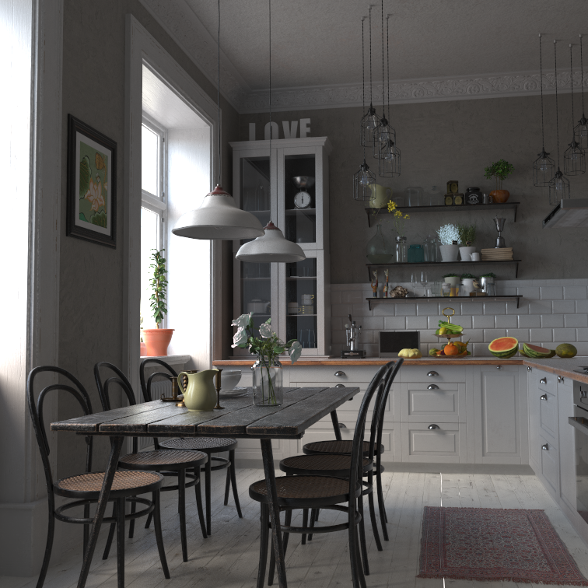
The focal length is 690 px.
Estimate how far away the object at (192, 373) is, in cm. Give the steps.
Endpoints: (192, 369), (191, 409)
Actual size ≈ 17.3 cm
Size in pixels = √((192 - 191)² + (409 - 369)²) = 40 px
Depth = focal length × actual size / size in pixels = 690 × 17.3 / 40 = 298.4 cm
